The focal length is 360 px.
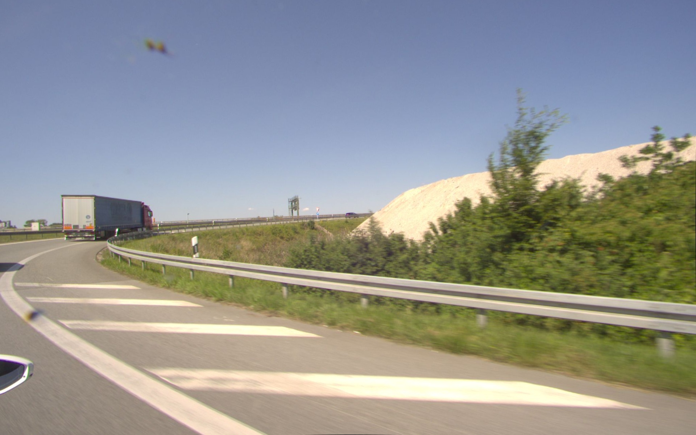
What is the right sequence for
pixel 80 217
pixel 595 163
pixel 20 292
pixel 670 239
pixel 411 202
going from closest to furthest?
pixel 670 239 → pixel 20 292 → pixel 595 163 → pixel 80 217 → pixel 411 202

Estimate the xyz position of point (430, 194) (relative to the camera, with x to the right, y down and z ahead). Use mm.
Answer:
(9249, -3251, 40384)

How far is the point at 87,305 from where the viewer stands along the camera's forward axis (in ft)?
23.5

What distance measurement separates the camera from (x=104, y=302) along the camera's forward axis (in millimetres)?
7468

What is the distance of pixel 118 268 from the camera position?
13.3 meters

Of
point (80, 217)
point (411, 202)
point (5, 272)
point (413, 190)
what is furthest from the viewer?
point (413, 190)

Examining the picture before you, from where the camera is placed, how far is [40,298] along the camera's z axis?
778 cm

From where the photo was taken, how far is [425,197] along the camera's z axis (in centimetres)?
4039

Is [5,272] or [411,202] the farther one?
[411,202]

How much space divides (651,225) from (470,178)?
31.2 metres

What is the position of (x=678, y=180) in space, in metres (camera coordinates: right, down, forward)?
(7.54, -0.96, 8.12)

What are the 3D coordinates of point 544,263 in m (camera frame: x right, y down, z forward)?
(4.04, 0.78, 7.35)

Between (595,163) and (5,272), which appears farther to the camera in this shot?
(595,163)

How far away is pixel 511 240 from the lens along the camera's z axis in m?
8.36

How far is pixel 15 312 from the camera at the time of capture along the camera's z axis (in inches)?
254

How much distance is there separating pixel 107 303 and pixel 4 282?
5237 millimetres

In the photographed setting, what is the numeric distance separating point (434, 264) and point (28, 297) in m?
9.22

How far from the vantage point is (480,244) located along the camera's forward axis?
7.97 metres

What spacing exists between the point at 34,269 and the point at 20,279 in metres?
3.05

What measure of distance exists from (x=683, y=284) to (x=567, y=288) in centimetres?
176

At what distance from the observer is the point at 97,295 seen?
27.0 ft

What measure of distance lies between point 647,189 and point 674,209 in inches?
36.3

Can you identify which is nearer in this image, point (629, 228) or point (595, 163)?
point (629, 228)
